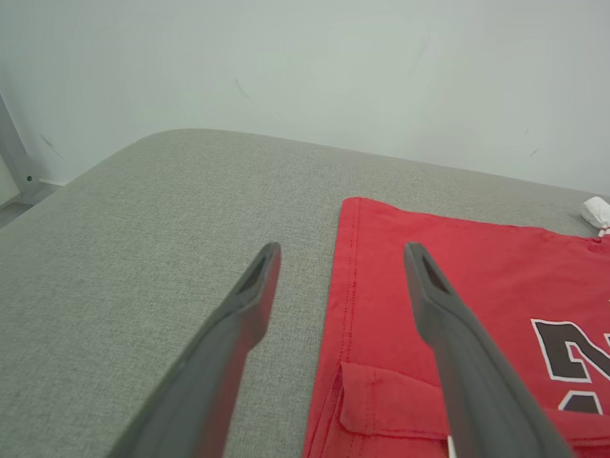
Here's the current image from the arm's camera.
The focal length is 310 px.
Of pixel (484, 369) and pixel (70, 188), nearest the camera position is pixel (484, 369).
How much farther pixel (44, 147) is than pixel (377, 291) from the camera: 19.4 inches.
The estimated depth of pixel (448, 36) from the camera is 17.8 inches.
